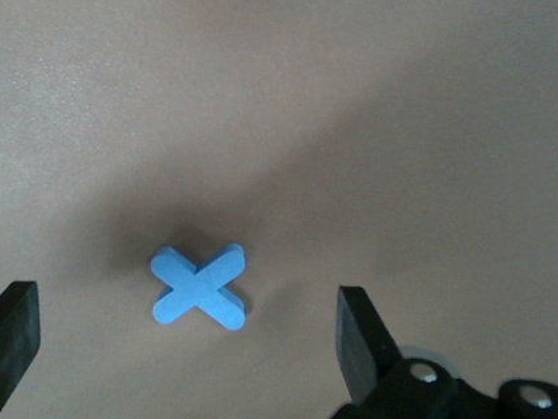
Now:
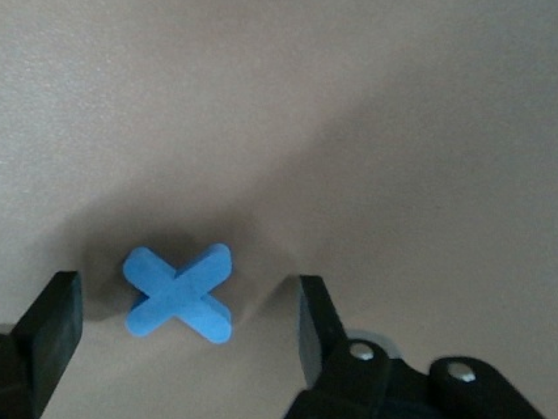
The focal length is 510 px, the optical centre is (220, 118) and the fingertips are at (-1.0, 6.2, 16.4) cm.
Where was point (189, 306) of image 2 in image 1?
[208, 298]
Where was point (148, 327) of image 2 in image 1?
[172, 316]
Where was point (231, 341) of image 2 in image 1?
[244, 328]
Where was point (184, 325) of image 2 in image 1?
[203, 314]
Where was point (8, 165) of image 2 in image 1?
[52, 175]
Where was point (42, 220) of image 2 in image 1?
[81, 223]
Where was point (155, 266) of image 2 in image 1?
[178, 263]
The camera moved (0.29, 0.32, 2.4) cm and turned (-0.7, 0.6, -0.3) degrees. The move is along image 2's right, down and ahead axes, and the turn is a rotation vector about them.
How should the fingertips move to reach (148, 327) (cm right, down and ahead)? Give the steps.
Same point in image 1: (172, 316)
Lens distortion: small
Corrected for the turn = (172, 316) rotated by (0.7, -0.6, 0.3) degrees = (166, 309)
Shift in x = 166 - 148 = 18 px
Pixels from centre = 166 - 220 = -54 px
Depth = (focal length · move right - pixels from centre · move ahead) / shift = (510 · 0.29 - (-54) · 2.4) / 18 = (147.9 - (-129.6)) / 18 = 277.5 / 18 = 15.4 cm
Right of the camera = (x - centre x) · depth / focal length = (148 - 220) · 15.4 / 510 = -2.2 cm
Down from the camera = (y - centre y) · depth / focal length = (327 - 118) · 15.4 / 510 = 6.3 cm
Offset = (right, down, depth) - fingertips = (-2.2, 6.3, 15.4) - (-1.0, 6.2, 16.4) = (-1.2, 0.1, -1.0) cm
Between the fingers? yes
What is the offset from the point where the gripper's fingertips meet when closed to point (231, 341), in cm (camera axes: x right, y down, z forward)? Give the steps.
Same point in image 1: (244, 328)
Lens distortion: small
Corrected for the turn = (244, 328) rotated by (0.7, -0.6, 0.3) degrees = (237, 321)
Shift in y = 321 - 341 = -20 px
Pixels from centre = 321 - 118 = 203 px
Depth = (focal length · move down - pixels from centre · move ahead) / shift = (510 · 0.32 - 203 · 2.4) / (-20) = (163.2 - 487.2) / (-20) = -324 / (-20) = 16.2 cm
Right of the camera = (x - centre x) · depth / focal length = (231 - 220) · 16.2 / 510 = 0.3 cm
Down from the camera = (y - centre y) · depth / focal length = (341 - 118) · 16.2 / 510 = 7.1 cm
Offset = (right, down, depth) - fingertips = (0.3, 7.1, 16.2) - (-1.0, 6.2, 16.4) = (1.3, 0.9, -0.2) cm
Between the fingers? yes
